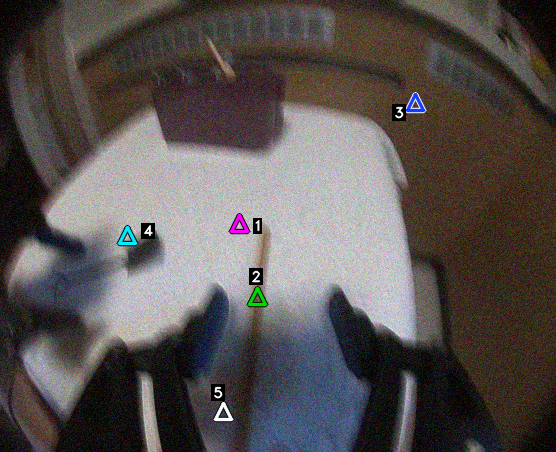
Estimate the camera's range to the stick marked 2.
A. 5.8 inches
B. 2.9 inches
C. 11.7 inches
A.
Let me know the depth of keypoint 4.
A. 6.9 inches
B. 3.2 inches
A.
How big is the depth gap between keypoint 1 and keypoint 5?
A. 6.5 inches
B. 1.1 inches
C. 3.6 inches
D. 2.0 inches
C.
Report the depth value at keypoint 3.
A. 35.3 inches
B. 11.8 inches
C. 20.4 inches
B.
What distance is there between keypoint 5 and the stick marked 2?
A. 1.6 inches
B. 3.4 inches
B.
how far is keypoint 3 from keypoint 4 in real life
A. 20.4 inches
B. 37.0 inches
A.
